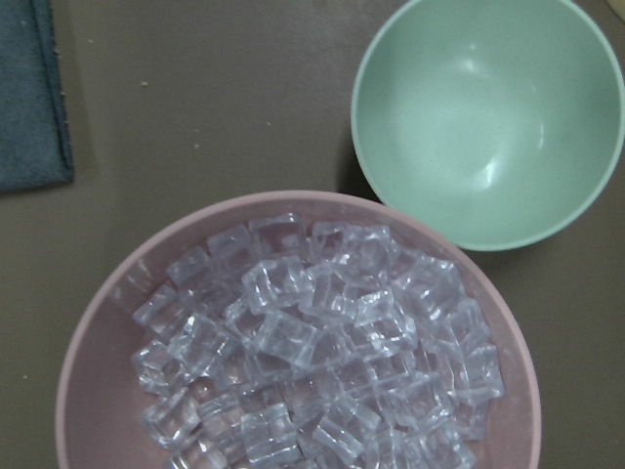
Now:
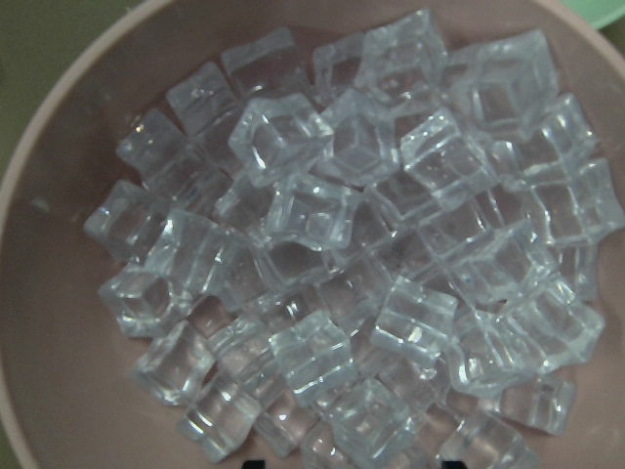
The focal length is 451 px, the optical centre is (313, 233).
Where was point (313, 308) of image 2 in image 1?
[279, 399]
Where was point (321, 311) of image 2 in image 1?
[283, 404]
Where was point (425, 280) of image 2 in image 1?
[362, 397]
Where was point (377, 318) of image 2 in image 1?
[321, 419]
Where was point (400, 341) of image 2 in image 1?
[334, 440]
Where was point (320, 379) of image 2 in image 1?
[272, 455]
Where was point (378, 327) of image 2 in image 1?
[319, 427]
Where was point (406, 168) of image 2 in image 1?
[357, 326]
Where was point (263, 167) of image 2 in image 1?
[260, 301]
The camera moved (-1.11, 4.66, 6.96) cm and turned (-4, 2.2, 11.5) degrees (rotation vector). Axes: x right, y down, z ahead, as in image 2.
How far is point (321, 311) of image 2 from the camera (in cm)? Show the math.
Match in image 1: (283, 404)
Lens distortion: small
With the camera's turn undone = (283, 404) rotated by (4, -2.2, -11.5) degrees = (297, 373)
Parallax in y = 373 - 311 = 62 px
Pixels from centre = 373 - 233 = 140 px
Depth = (focal length · move down - pixels from centre · move ahead) / parallax = (451 · 4.66 - 140 · 6.96) / 62 = (2101.66 - 974.4) / 62 = 1127.26 / 62 = 18.2 cm
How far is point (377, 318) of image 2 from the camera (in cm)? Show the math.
Match in image 1: (321, 419)
Lens distortion: small
With the camera's turn undone = (321, 419) rotated by (4, -2.2, -11.5) degrees = (337, 380)
Parallax in y = 380 - 318 = 62 px
Pixels from centre = 380 - 233 = 147 px
Depth = (focal length · move down - pixels from centre · move ahead) / parallax = (451 · 4.66 - 147 · 6.96) / 62 = (2101.66 - 1023.12) / 62 = 1078.54 / 62 = 17.4 cm
